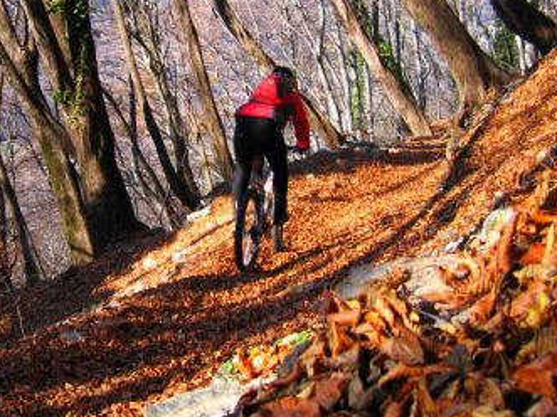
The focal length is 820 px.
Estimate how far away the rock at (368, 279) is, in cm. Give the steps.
Edges: (338, 297), (395, 262)
Actual size: about 32.2 cm
Size in pixels = sqrt((395 - 338)^2 + (297 - 262)^2) = 67 px
Depth = focal length * actual size / size in pixels = 820 * 32.2 / 67 = 394.1 cm
